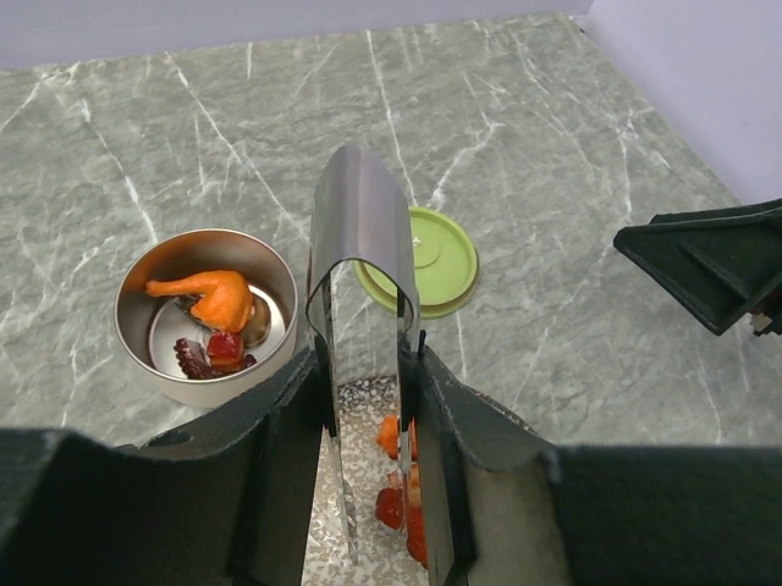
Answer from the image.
How much approach distance remains between the fingertips and the green lid?
Options: 12.3 cm | 23.0 cm
23.0 cm

How far to the left or right of where the gripper is pointing is the green lid?
Options: 5.3 cm left | 5.3 cm right
5.3 cm right

